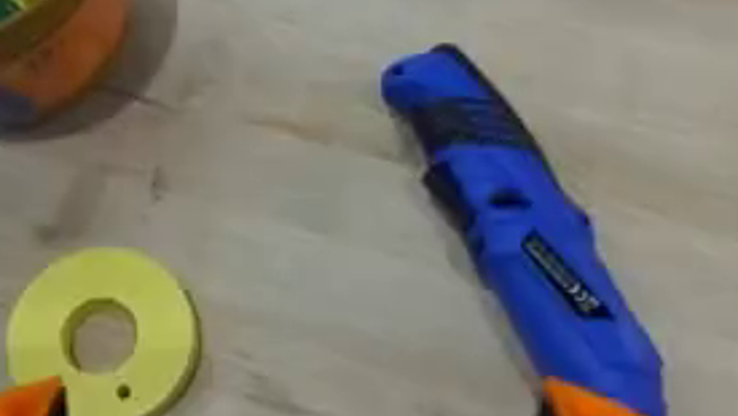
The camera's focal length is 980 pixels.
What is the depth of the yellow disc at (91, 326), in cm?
48.5
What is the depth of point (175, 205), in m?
0.492
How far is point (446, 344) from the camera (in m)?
0.463
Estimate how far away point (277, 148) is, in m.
0.495
